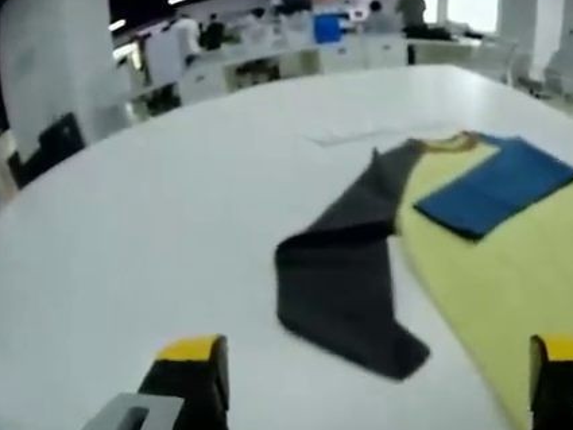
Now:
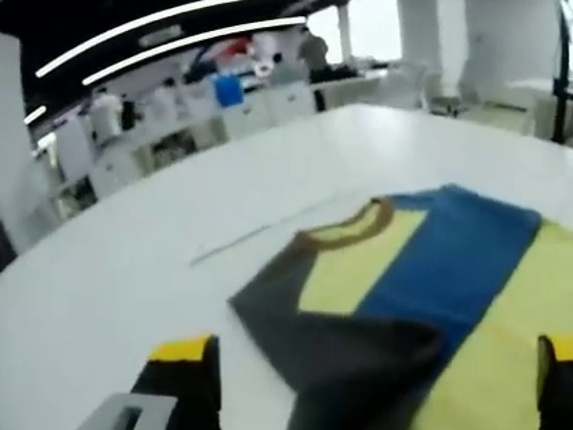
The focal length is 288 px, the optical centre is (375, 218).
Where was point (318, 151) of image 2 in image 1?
[420, 94]
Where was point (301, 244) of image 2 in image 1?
[412, 144]
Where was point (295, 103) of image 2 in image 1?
[390, 52]
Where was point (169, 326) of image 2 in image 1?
[304, 177]
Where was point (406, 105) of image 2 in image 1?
[493, 78]
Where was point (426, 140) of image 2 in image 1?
[507, 107]
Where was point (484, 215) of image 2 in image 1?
[538, 160]
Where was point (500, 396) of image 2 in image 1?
[527, 249]
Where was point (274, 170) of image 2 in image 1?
[383, 99]
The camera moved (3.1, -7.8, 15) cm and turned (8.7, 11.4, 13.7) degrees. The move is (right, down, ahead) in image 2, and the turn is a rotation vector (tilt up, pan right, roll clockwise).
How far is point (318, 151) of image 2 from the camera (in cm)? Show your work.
In image 1: (420, 94)
Lens distortion: too large to triangulate
Estimated depth ≈ 62.4 cm
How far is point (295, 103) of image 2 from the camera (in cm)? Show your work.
In image 1: (390, 52)
Lens distortion: too large to triangulate
Estimated depth ≈ 222.8 cm
